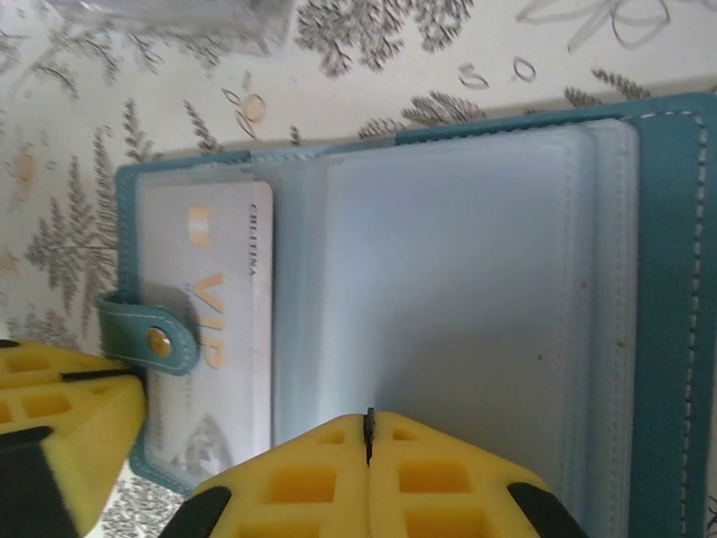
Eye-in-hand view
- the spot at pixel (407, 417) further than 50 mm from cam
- Yes.
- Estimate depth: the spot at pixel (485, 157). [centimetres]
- It's 8.7 cm away.
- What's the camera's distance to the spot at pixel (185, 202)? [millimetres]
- It's about 125 mm away.
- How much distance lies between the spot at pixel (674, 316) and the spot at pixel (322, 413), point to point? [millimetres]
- Straight line: 76 mm.
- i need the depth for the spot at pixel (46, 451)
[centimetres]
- That's 10.1 cm.
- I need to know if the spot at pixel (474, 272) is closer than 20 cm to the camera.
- Yes.
